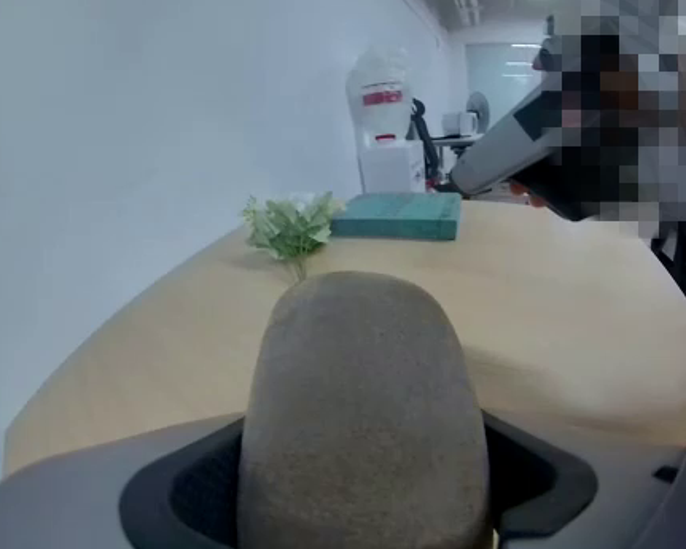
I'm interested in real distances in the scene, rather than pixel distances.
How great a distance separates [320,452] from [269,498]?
0.068 ft

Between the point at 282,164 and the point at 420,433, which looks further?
the point at 282,164

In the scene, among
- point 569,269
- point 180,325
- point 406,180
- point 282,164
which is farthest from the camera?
point 406,180

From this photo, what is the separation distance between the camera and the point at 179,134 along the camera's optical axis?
55.5cm

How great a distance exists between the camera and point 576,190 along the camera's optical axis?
0.122m

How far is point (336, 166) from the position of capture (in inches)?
46.06

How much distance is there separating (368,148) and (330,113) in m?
0.294

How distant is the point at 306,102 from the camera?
3.030ft

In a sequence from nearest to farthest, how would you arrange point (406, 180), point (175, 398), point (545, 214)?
1. point (175, 398)
2. point (545, 214)
3. point (406, 180)

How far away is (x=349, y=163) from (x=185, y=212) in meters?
0.898

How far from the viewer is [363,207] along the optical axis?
51.5 cm

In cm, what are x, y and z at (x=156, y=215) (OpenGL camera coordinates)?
(-47.9, 15.8, -55.0)

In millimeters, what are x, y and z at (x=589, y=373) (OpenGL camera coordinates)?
(235, -91, -151)

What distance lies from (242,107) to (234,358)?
2.606 ft

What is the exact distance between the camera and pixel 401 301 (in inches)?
3.40

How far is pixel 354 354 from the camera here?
71mm

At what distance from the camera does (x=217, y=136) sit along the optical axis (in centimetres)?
64.9

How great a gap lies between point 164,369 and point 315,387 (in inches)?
13.43

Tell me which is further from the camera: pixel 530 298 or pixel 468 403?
pixel 530 298

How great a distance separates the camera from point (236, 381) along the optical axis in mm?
248

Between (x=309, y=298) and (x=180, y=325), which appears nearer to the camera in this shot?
(x=309, y=298)

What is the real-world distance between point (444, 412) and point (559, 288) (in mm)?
323

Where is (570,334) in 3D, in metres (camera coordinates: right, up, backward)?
(0.247, -0.062, -0.192)
